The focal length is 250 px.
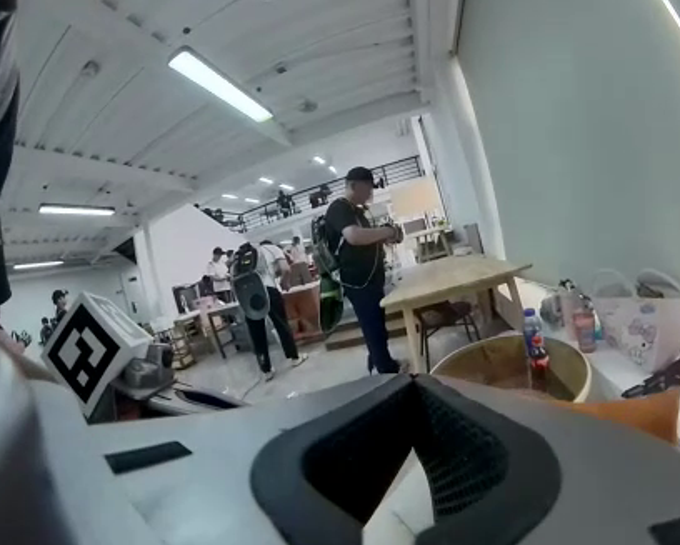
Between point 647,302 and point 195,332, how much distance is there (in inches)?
223.47

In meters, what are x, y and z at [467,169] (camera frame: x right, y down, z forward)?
(1.019, -0.864, 1.790)

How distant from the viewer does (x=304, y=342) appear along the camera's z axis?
357.3 cm

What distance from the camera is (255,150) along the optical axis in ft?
11.561

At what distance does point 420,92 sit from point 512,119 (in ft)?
6.322

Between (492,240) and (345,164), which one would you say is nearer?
(492,240)

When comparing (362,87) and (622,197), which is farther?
(362,87)

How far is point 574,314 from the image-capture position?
0.690 metres

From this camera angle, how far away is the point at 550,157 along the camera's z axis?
0.826 m

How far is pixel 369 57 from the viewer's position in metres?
2.020

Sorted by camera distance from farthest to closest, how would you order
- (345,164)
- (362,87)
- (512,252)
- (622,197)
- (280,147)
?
1. (345,164)
2. (280,147)
3. (362,87)
4. (512,252)
5. (622,197)

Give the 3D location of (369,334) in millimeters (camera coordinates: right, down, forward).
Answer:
(179, 403, 1634)

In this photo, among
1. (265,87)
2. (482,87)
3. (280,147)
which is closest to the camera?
(482,87)

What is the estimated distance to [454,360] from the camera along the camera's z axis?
3.452 feet

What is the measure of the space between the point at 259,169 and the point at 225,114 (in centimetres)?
114.1

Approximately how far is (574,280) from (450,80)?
6.274 ft

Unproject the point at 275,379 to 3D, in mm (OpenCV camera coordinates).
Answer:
(-694, 1096, 2626)

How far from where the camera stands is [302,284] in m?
3.821

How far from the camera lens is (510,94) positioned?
3.192ft

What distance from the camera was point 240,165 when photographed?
3.658 m

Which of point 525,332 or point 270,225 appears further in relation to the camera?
point 270,225

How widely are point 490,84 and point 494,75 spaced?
0.305 feet

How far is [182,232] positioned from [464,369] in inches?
233.24
